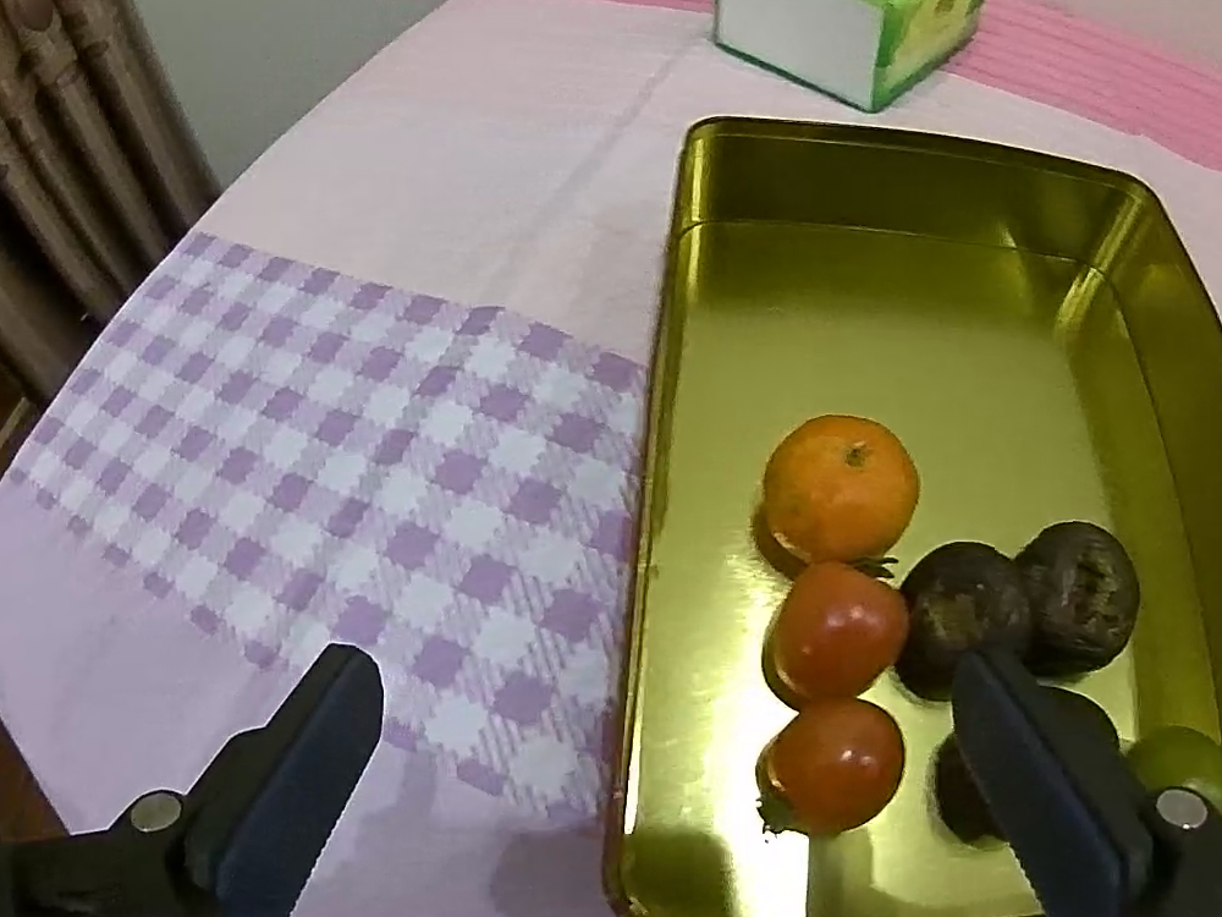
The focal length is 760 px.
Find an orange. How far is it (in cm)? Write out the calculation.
Location: (838, 490)
Opposite edges: (763, 488), (918, 488)
Size in the image = 918 - 763 = 155 px
True size ≈ 4.0 cm
Distance from the camera = focal length · true size / size in the image = 760 · 4.0 / 155 = 19.6 cm
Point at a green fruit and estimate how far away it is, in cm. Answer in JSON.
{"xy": [1177, 756], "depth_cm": 14.2}
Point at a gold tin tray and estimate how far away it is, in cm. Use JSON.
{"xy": [1014, 309], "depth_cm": 25.2}
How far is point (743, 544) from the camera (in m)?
0.206
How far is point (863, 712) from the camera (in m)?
0.158
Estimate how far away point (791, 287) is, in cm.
25.5
